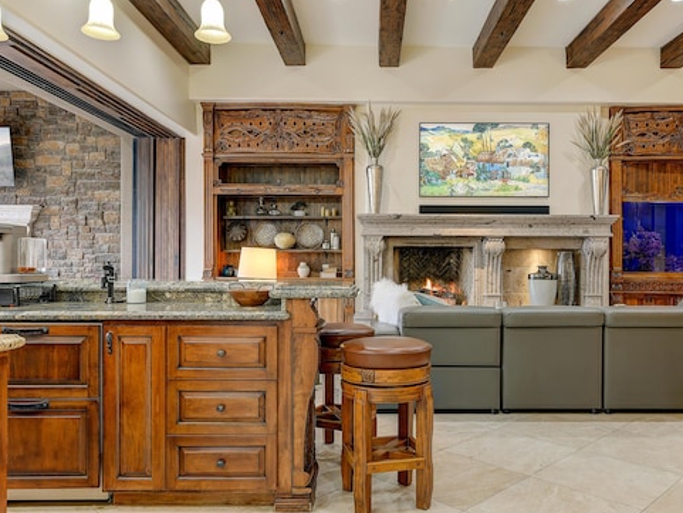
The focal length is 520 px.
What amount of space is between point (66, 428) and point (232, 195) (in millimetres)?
4437

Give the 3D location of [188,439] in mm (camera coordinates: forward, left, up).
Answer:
(2409, 692, -834)

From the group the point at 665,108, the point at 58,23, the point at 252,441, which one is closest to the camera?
the point at 252,441

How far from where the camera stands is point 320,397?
428cm

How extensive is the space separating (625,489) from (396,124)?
489 cm

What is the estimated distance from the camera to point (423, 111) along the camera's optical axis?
6.40 m

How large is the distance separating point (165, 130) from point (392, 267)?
3115 mm

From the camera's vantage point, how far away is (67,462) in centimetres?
242

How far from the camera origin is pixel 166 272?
639 cm

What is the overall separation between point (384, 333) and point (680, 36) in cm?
496

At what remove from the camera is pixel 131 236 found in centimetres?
645

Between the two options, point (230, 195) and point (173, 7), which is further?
point (230, 195)

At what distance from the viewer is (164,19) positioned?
5.09 meters

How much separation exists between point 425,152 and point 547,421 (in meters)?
3.76

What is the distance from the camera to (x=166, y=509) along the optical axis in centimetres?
244

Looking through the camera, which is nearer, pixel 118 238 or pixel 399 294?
pixel 399 294

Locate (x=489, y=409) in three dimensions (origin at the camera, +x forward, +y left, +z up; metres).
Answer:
(3.76, -1.09, -1.13)

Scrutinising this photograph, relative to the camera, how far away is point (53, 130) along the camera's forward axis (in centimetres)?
721

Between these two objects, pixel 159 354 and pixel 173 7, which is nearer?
pixel 159 354

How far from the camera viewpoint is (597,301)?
6122 mm

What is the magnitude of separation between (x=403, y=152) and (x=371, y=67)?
1.08m

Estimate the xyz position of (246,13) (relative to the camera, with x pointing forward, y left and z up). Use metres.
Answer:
(5.53, 0.97, 2.51)

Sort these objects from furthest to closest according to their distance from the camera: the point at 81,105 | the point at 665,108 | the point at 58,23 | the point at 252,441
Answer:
the point at 665,108 → the point at 81,105 → the point at 58,23 → the point at 252,441
